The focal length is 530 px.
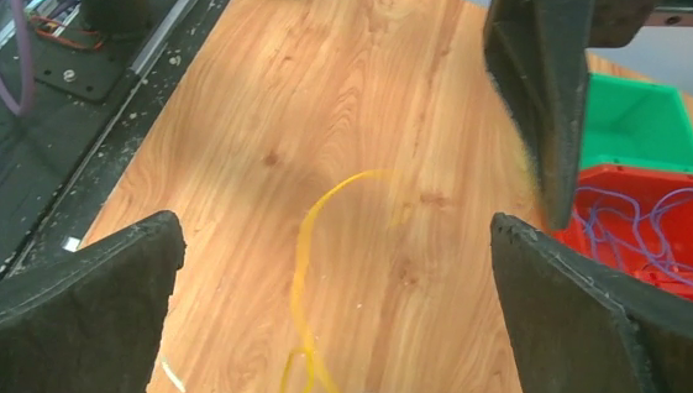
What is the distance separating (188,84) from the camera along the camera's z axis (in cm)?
53.3

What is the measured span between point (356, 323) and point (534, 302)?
1.183ft

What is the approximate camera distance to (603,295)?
0.087m

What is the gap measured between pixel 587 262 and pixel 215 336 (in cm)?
37.6

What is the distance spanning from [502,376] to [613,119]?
0.356 meters

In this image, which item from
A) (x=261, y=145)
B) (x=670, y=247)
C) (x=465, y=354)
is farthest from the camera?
(x=670, y=247)

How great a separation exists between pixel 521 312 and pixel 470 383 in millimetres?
373

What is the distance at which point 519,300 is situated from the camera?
12.9 cm

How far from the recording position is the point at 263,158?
1.693 feet

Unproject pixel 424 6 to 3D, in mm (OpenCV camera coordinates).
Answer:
(101, -247, 675)

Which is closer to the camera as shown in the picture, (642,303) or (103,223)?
(642,303)

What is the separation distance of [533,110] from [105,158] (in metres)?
0.402

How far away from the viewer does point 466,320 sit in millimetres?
494

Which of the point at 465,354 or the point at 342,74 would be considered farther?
the point at 342,74

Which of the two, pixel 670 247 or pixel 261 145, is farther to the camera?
pixel 670 247

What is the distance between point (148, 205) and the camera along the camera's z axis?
0.468 m

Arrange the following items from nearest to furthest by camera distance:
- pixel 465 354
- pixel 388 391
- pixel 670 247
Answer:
pixel 388 391 → pixel 465 354 → pixel 670 247

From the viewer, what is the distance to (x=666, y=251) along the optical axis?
57.3 centimetres

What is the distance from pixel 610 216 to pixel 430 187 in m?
0.208

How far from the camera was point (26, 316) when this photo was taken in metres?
0.083

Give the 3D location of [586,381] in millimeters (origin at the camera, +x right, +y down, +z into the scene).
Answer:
(42, 32, 93)

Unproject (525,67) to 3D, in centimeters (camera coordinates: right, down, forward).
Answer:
(6.5, -4.7, 18.8)

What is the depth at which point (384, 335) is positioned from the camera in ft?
1.540
